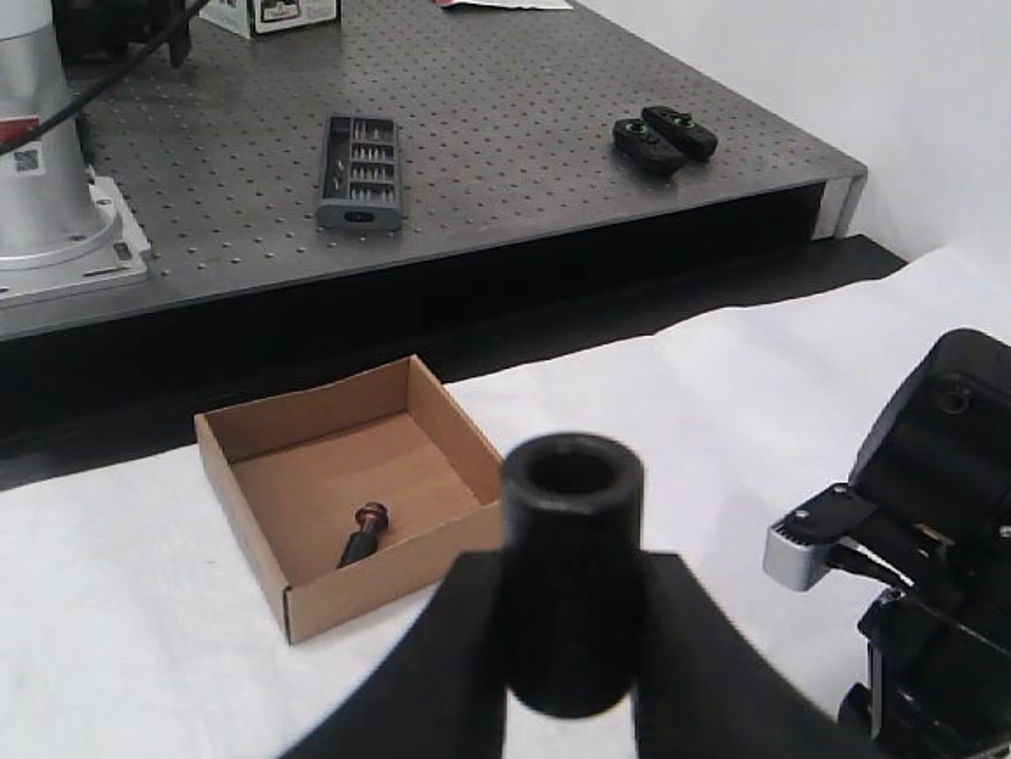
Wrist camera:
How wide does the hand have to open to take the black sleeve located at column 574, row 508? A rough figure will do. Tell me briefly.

2 centimetres wide.

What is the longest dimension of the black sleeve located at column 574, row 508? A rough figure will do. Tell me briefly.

Roughly 4 centimetres.

